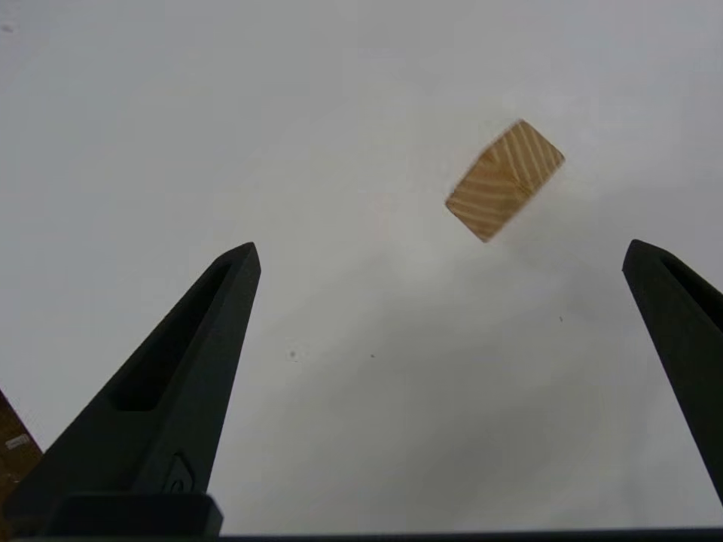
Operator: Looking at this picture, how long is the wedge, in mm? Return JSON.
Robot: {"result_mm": 49}
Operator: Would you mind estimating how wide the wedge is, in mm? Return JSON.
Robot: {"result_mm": 26}
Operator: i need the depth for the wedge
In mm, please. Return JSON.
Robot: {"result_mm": 188}
